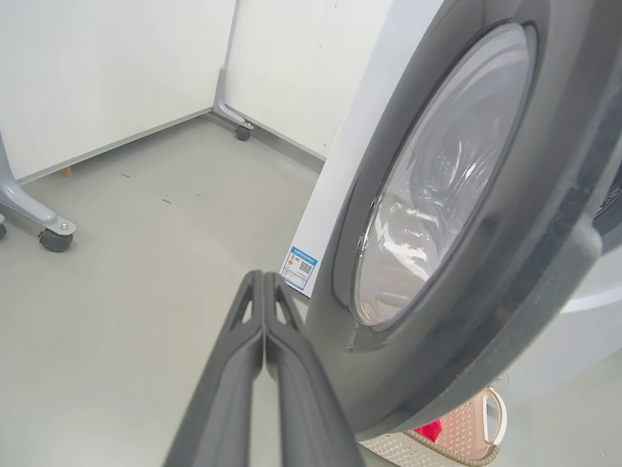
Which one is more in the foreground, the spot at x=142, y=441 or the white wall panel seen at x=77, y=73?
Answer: The spot at x=142, y=441 is closer to the camera.
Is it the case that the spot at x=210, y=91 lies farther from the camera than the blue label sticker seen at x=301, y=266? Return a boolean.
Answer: True
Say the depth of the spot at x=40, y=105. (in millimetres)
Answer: 646 mm, roughly.
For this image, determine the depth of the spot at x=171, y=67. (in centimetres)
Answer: Depth: 96.1 cm.
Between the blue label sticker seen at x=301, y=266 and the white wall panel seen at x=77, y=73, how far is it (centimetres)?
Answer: Straight line: 68.9 cm.
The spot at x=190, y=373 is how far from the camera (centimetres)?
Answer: I'd say 52.9 cm.
